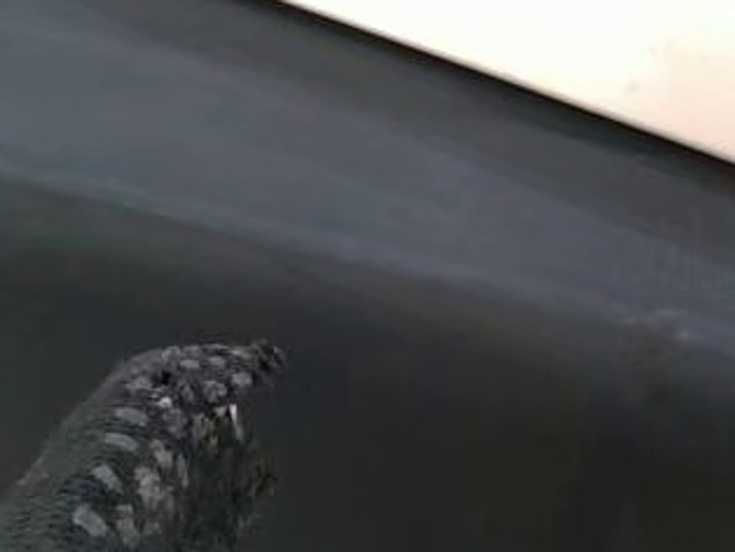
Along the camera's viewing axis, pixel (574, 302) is 0.205 m out.
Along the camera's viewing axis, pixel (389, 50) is 0.275 m out.
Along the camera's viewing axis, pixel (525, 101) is 0.259 m out.
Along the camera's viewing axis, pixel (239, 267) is 0.217 m out.
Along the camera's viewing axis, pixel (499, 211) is 0.227 m out.
